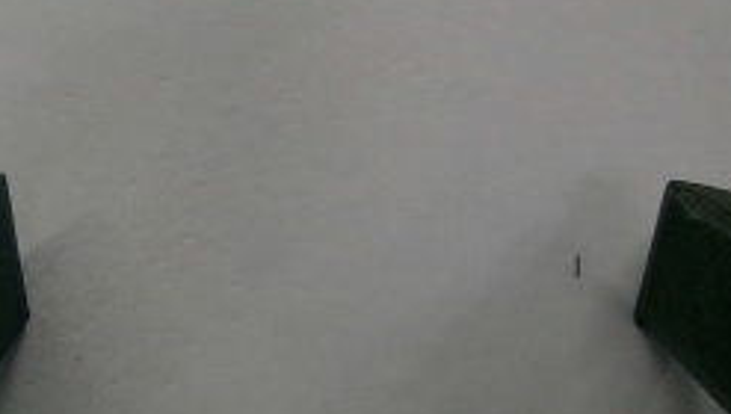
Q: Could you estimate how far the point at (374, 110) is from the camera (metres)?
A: 0.114
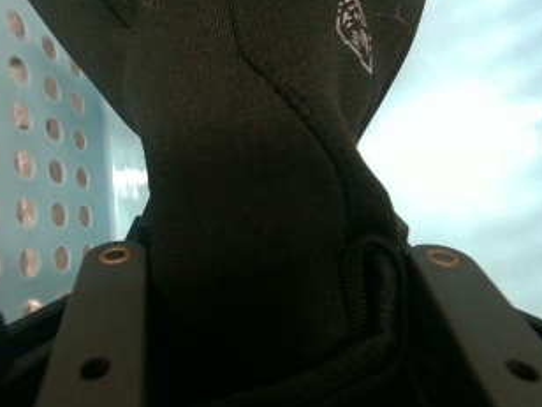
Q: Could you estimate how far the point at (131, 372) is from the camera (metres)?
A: 0.050
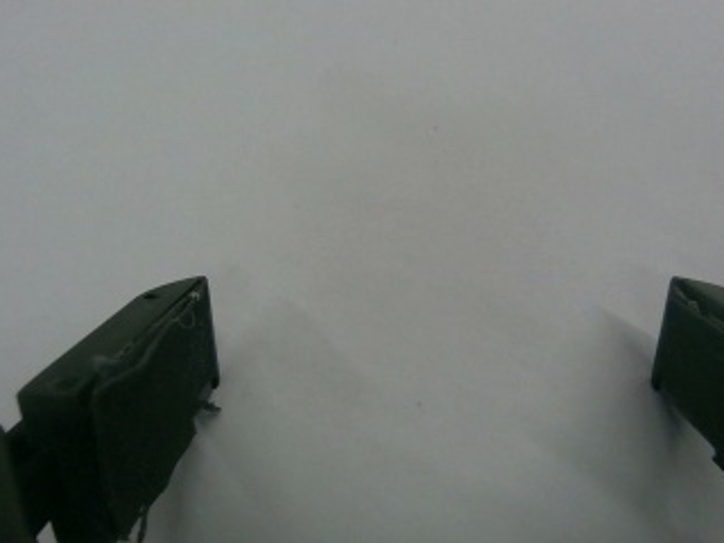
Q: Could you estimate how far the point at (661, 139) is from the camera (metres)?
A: 0.128
